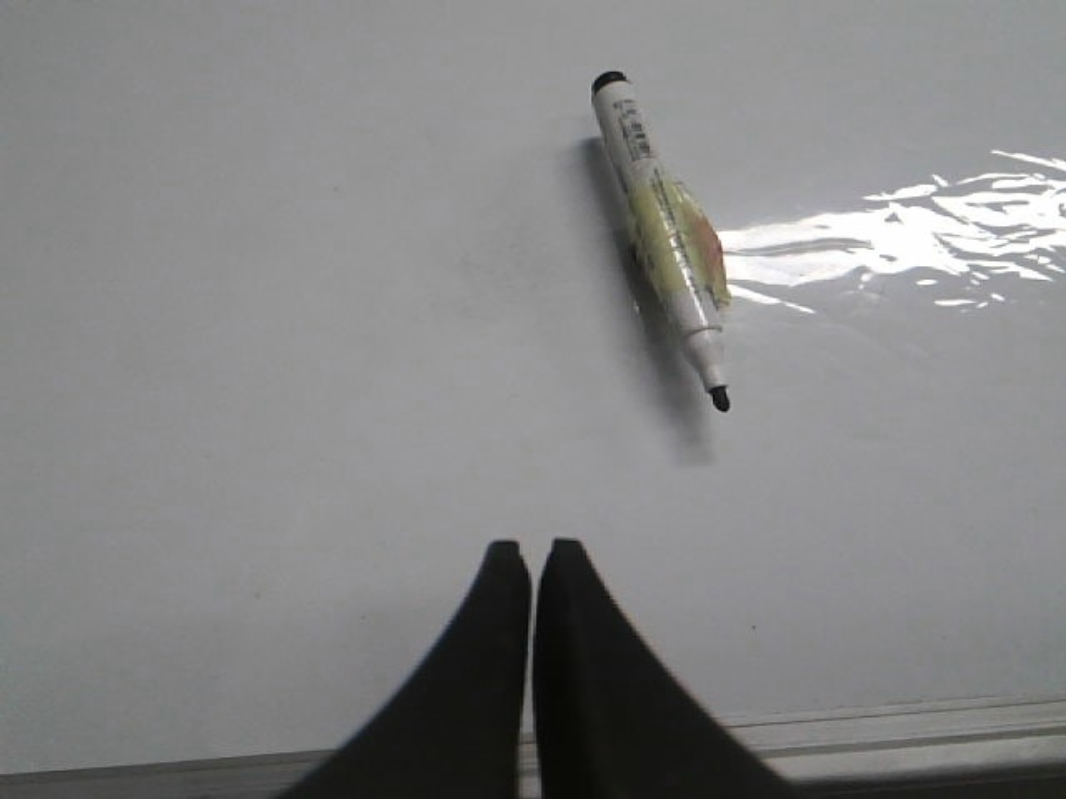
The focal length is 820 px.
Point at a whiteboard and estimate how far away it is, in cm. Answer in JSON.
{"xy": [250, 332], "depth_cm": 29.6}
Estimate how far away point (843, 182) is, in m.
0.30
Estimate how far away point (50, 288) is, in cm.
30.7
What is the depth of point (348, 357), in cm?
28.9
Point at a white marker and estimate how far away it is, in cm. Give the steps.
Location: (663, 232)
Opposite edges: (636, 256), (708, 220)
Size in the image = √((708 - 636)² + (256 - 220)²) = 80 px
Actual size ≈ 2.7 cm
Distance from the camera = focal length · actual size / size in the image = 820 · 2.7 / 80 = 27.7 cm
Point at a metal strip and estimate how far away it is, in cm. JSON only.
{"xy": [933, 726], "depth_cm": 23.3}
